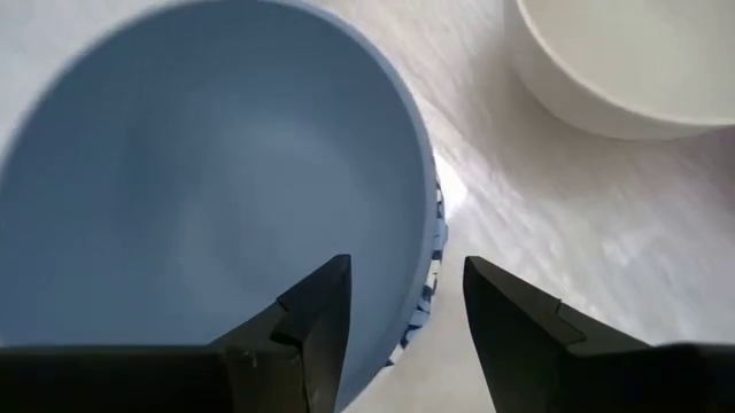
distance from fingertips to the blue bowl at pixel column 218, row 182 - 0.12 m
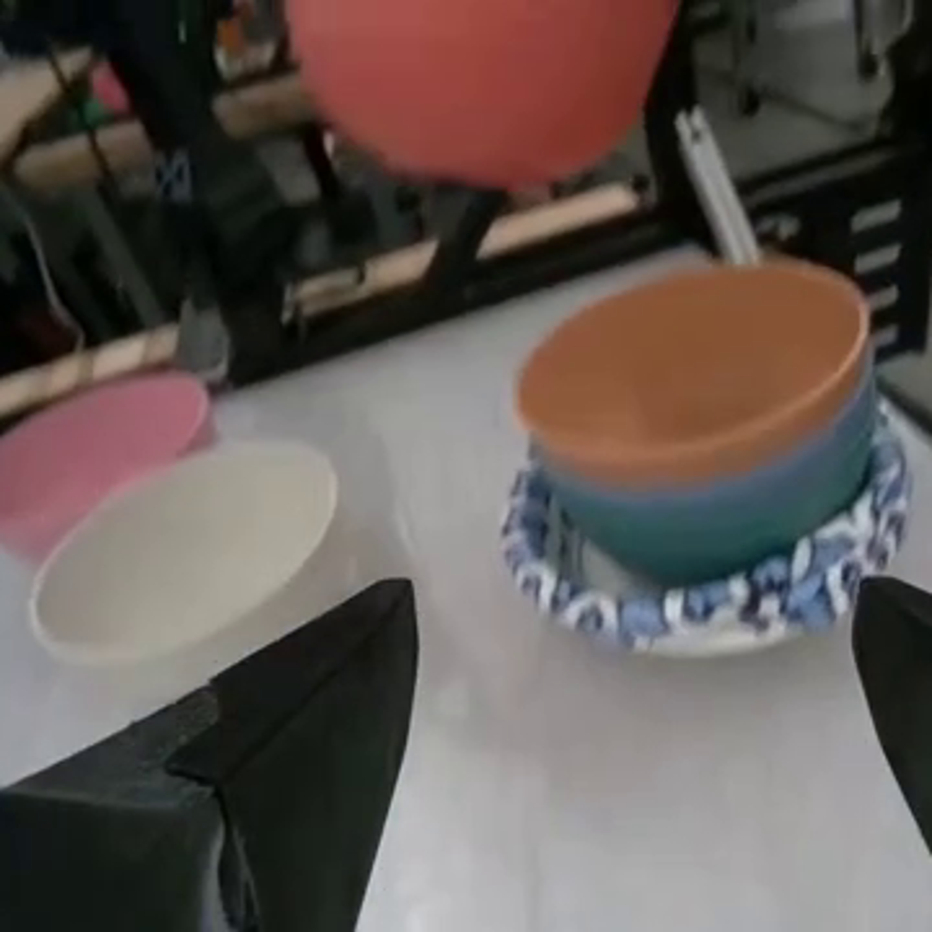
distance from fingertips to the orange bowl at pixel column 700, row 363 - 0.32 m
